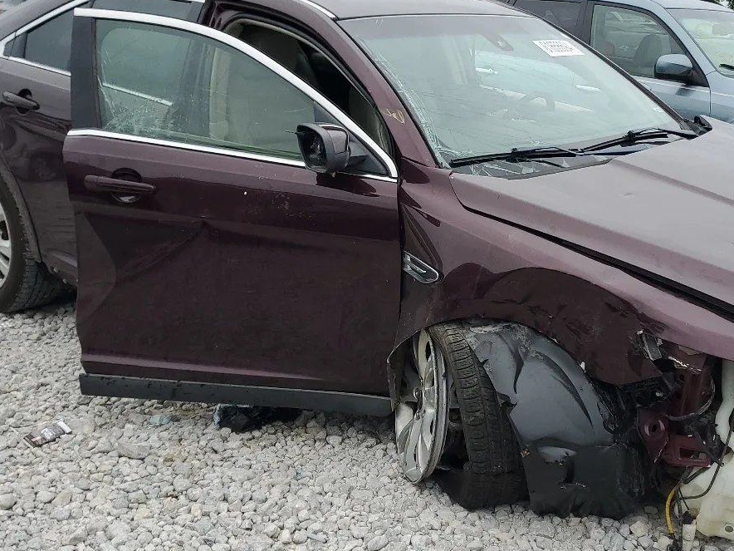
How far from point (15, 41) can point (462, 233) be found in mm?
2893

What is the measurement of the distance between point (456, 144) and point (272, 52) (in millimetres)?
845

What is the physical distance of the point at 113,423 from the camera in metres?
4.35

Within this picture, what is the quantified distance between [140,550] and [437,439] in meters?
1.05

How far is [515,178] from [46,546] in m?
2.00

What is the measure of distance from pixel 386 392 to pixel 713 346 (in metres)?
1.29

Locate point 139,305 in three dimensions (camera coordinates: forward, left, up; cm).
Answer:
(404, 89, -12)

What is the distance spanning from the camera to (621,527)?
132 inches

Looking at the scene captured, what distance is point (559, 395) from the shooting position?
3.12 metres

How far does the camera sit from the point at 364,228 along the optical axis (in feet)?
11.6

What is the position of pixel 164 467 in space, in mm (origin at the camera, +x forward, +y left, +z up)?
(3954, 775, -739)

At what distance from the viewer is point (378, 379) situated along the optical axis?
3.68 meters

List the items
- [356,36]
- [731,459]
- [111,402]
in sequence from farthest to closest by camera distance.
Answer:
[111,402] → [356,36] → [731,459]

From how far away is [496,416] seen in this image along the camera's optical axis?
3.25 metres

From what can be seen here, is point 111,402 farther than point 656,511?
Yes

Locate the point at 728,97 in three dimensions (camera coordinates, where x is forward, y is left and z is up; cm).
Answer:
(695, -255, 125)

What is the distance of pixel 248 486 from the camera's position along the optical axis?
3776 mm

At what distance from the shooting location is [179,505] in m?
3.68

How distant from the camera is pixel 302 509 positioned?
3.59 metres

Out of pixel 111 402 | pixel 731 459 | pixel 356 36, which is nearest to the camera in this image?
pixel 731 459

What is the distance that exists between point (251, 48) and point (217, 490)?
1668mm

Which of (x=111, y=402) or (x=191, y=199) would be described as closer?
(x=191, y=199)

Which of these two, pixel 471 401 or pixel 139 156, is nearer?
pixel 471 401
